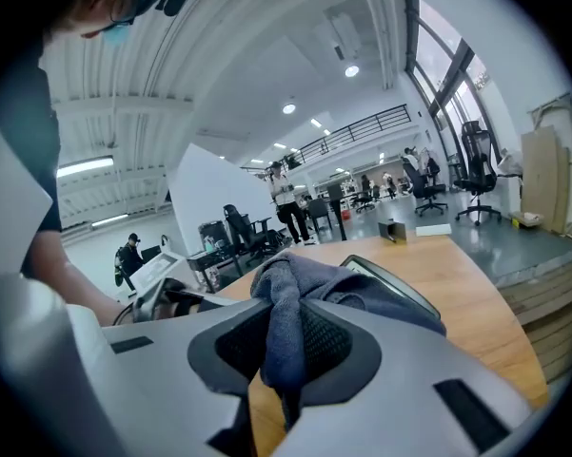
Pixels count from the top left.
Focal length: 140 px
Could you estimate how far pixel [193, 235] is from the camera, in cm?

280.3 cm.

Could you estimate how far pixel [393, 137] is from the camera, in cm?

424.3 cm.

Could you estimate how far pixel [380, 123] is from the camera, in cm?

435.9 cm.

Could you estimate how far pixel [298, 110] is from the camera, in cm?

511.0 cm.

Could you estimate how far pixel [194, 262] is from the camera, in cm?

143.5 cm.

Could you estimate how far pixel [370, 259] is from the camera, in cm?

51.7 cm.

